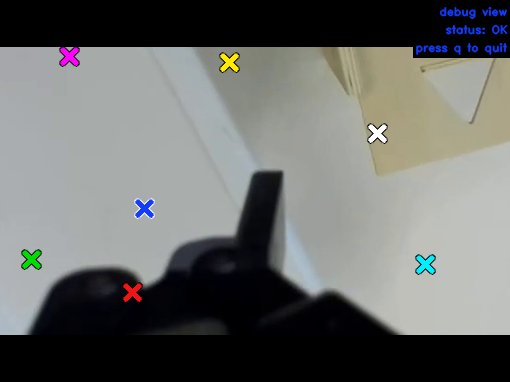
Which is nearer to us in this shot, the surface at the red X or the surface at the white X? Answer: the surface at the red X
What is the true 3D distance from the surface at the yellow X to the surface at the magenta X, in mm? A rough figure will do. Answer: 146 millimeters
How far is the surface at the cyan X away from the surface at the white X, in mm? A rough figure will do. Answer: 208 millimeters
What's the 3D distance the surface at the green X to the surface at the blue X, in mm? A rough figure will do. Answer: 74 millimeters
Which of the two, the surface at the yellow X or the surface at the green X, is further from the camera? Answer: the surface at the yellow X
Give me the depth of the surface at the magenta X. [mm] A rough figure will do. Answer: 393 millimeters
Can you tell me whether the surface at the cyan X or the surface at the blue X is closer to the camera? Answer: the surface at the blue X
